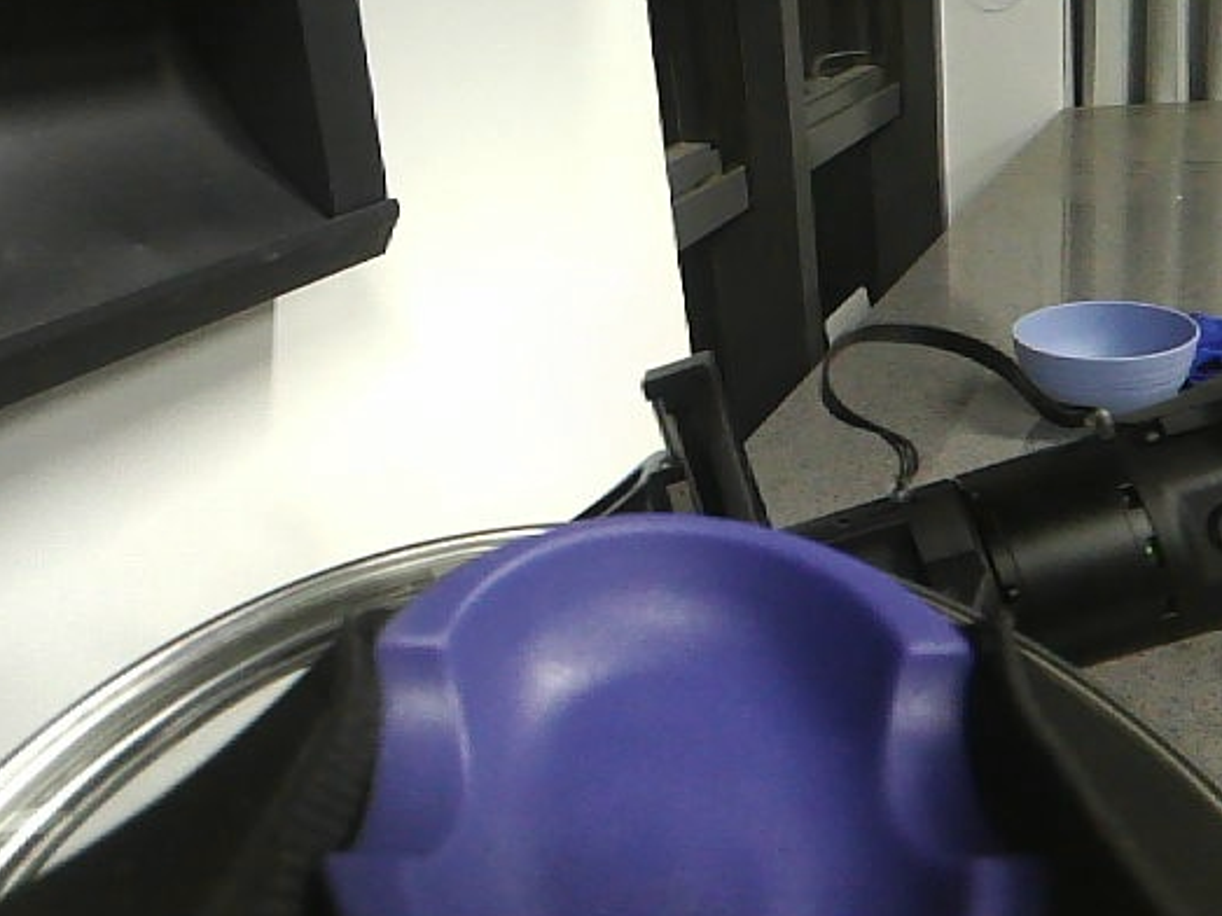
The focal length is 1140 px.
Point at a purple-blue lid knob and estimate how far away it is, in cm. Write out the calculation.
Position in the image: (671, 758)
Endpoints: (382, 747), (963, 747)
Size in the image = 963 - 382 = 581 px
Real size: about 4.6 cm
Distance from the camera = focal length * real size / size in the image = 1140 * 4.6 / 581 = 9.0 cm
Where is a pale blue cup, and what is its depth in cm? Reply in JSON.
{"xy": [1118, 365], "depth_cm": 89.8}
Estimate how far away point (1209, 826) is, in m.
0.071
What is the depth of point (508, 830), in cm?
9.0
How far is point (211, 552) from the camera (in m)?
0.497
